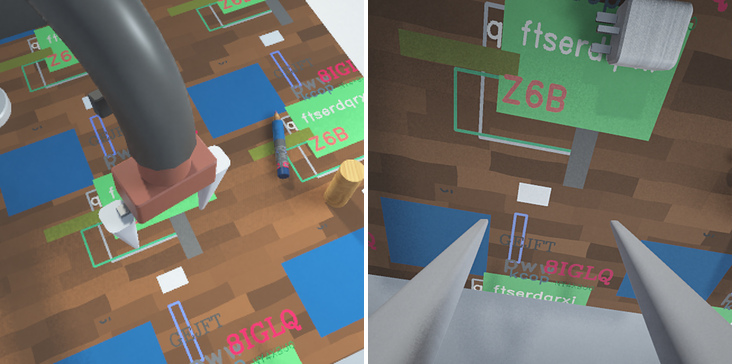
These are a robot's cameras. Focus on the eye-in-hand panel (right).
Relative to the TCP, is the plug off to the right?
Yes

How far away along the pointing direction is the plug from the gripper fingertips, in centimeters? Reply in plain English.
Moving straight along its axis, the tool tip reaches the level of the plug after 5.4 cm.

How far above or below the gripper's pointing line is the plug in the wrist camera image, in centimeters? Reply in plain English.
In tool coordinates, the vertical delta from the gripper's pointing axis to the plug is 12.7 cm up.

